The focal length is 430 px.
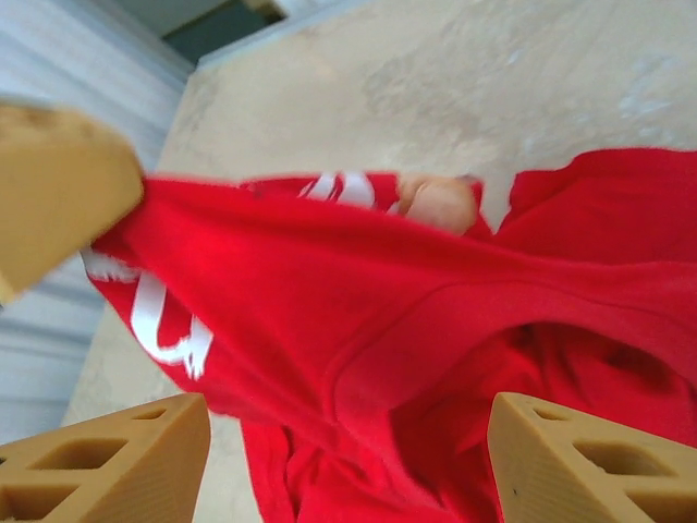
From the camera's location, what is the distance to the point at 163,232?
113 millimetres

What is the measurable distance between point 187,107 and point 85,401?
20.56 inches

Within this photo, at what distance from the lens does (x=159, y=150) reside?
32.96 inches

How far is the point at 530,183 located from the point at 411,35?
10.37 inches

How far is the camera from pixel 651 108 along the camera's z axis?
1.026 ft

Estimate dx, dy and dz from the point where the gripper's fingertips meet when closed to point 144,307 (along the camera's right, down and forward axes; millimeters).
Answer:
(-63, -19, 38)

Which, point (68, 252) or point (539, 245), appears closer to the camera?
point (68, 252)

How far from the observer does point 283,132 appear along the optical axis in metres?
0.576

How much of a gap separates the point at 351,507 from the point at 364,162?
1.075 ft

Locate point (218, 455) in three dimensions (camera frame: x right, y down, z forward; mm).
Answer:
(-134, 207, 449)

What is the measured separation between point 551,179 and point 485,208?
5.7 centimetres

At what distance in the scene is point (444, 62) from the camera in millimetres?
448

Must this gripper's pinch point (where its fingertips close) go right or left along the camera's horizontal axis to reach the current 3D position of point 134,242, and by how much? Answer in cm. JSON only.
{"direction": "left", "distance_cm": 5.7}

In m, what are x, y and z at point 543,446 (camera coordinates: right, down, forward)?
(0.032, 0.031, 0.069)

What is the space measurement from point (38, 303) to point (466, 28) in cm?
73.8

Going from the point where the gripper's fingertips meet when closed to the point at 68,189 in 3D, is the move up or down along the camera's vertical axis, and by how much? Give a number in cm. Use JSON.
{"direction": "up", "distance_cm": 4.9}

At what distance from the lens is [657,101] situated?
0.312 m

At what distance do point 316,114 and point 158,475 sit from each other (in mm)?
523

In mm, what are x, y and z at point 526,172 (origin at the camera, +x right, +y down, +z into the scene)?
(144, -68, 340)

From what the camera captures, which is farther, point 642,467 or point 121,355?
point 121,355

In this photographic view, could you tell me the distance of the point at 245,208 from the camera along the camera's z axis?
0.120m

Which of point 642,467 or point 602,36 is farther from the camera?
point 602,36

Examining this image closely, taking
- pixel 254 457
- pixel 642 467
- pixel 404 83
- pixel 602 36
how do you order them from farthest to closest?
pixel 404 83 > pixel 254 457 > pixel 602 36 > pixel 642 467

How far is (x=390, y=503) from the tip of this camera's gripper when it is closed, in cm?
26.8

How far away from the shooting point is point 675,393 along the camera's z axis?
23.4cm

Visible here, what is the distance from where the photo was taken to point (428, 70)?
1.502 feet

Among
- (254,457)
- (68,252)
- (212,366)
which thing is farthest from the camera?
(254,457)
